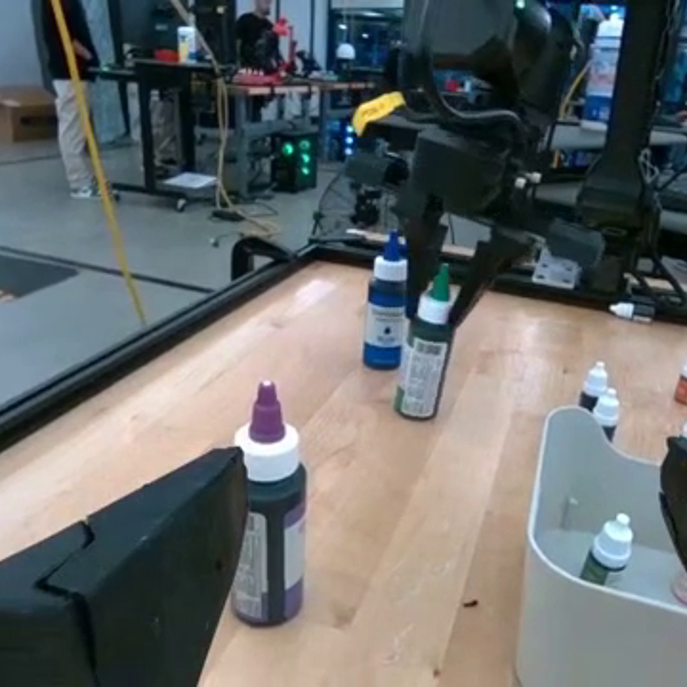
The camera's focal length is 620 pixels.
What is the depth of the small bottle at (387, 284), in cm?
50.7
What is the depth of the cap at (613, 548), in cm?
27.8
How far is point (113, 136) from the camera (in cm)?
422.8
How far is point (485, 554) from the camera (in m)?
0.332
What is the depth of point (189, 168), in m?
3.680
